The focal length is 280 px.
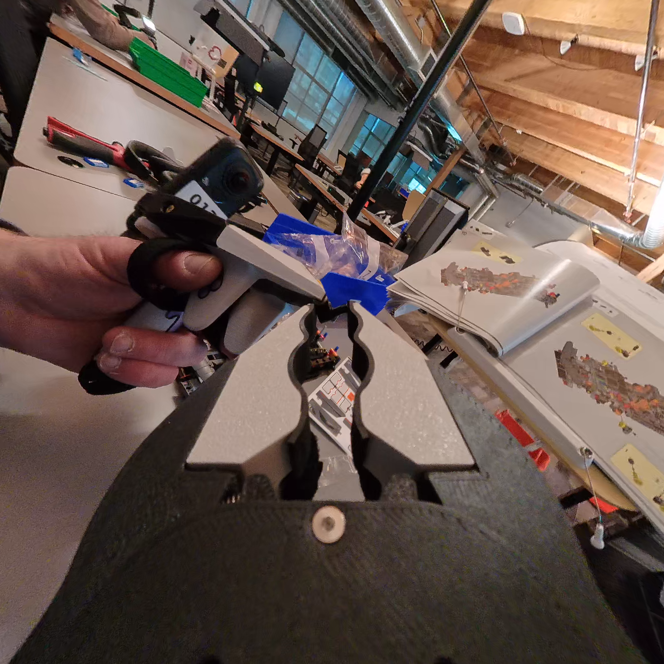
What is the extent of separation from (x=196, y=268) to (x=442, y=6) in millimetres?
5780

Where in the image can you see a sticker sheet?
[334,395]

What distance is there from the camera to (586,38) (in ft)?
10.436

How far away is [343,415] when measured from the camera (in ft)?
1.308

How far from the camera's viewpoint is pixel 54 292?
0.502 feet

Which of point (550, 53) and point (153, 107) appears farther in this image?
point (550, 53)

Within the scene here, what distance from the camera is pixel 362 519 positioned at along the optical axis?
5.0 centimetres

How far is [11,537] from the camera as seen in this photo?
0.167 m

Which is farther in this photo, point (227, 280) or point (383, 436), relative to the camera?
point (227, 280)

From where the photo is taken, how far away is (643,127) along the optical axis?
10.798 ft

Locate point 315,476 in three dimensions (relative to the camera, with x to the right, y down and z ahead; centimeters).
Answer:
(-1.7, 15.5, 29.9)

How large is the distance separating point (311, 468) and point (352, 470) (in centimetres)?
6.6

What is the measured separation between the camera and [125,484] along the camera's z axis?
59mm

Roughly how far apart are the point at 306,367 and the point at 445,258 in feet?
1.554

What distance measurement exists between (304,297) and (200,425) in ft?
0.285

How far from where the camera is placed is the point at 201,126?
133.8cm

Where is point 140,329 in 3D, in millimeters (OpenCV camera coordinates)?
(-115, -2, 168)

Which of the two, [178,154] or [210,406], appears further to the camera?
[178,154]
